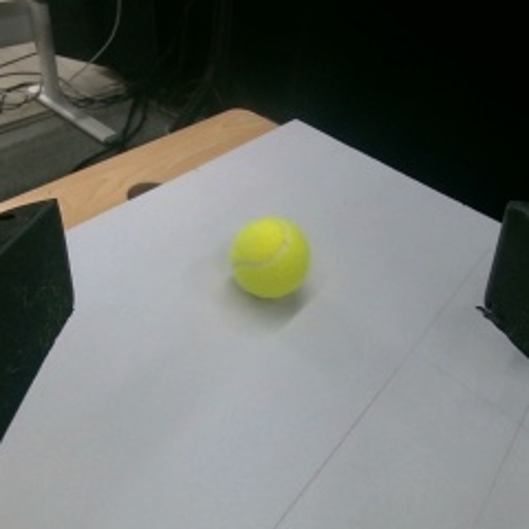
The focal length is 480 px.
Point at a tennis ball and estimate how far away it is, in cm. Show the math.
Location: (270, 250)
Opposite edges: (258, 221), (283, 297)
Size in pixels = sqrt((283 - 258)**2 + (297 - 221)**2) = 80 px
Actual size ~ 6.3 cm
Distance = focal length * actual size / size in pixels = 480 * 6.3 / 80 = 37.8 cm
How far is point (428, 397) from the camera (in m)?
0.359
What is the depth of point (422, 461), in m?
0.319
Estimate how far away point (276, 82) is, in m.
1.548
